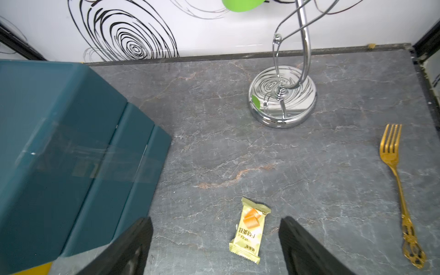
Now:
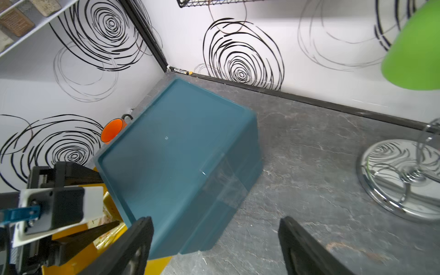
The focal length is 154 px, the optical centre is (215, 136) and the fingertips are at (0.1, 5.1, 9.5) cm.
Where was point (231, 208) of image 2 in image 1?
[142, 184]
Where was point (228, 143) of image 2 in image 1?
[61, 109]
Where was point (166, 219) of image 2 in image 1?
out of view
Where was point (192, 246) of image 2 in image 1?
[88, 243]
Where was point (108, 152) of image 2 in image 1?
out of view
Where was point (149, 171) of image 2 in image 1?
out of view
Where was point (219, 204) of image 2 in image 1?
[106, 184]
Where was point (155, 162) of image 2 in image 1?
out of view
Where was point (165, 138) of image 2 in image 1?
out of view
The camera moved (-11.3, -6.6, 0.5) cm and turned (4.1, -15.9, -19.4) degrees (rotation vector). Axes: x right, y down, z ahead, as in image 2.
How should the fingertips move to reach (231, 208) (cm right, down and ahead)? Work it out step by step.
In image 1: (142, 184)
Lens distortion: small
Corrected for the turn = (142, 184) rotated by (-4.1, 15.9, 19.4) degrees = (176, 173)
Disparity in x = 176 - 231 = -55 px
Pixels from centre = 176 - 215 = -39 px
Depth = (focal length * move right - pixels from centre * move ahead) / disparity = (154 * (-11.3) - (-39) * 0.5) / (-55) = (-1740.2 - (-19.5)) / (-55) = -1720.7 / (-55) = 31.3 cm
Right of the camera: about 3.3 cm
Down from the camera: about 13.6 cm
From the fingertips = (right, down, depth) - fingertips = (3.3, 13.6, 31.3) - (0.1, 5.1, 9.5) = (3.2, 8.5, 21.8) cm
Between the fingers? no
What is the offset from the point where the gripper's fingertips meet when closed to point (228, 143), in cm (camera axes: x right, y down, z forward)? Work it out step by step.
In image 1: (61, 109)
Lens distortion: small
Corrected for the turn = (61, 109) rotated by (-4.1, 15.9, 19.4) degrees = (142, 91)
Disparity in x = 142 - 228 = -86 px
Pixels from centre = 142 - 215 = -73 px
Depth = (focal length * move right - pixels from centre * move ahead) / disparity = (154 * (-11.3) - (-73) * 0.5) / (-86) = (-1740.2 - (-36.5)) / (-86) = -1703.7 / (-86) = 19.8 cm
Right of the camera = (x - centre x) * depth / focal length = (228 - 215) * 19.8 / 154 = 1.7 cm
Down from the camera = (y - centre y) * depth / focal length = (143 - 136) * 19.8 / 154 = 0.9 cm
From the fingertips = (right, down, depth) - fingertips = (1.7, 0.9, 19.8) - (0.1, 5.1, 9.5) = (1.6, -4.2, 10.3) cm
Between the fingers? no
